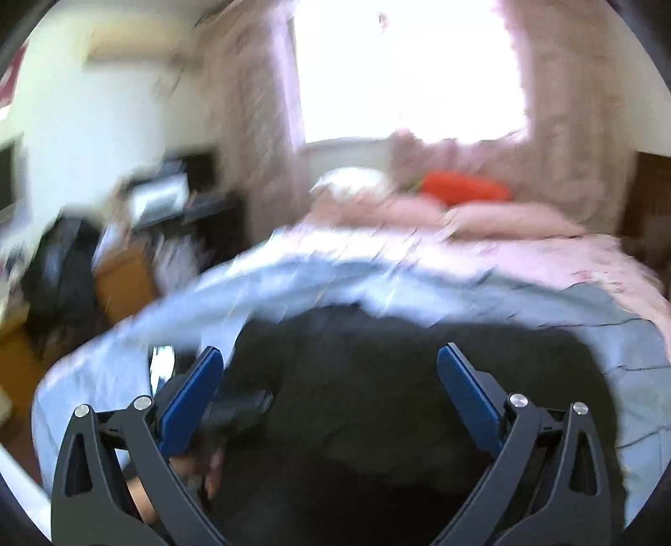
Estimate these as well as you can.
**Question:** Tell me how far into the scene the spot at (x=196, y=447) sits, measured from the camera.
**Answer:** 17.5 centimeters

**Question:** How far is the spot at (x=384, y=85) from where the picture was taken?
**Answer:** 112.4 centimeters

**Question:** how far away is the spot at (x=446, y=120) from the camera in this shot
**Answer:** 109.6 centimeters

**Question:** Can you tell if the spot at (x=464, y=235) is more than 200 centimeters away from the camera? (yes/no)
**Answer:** no

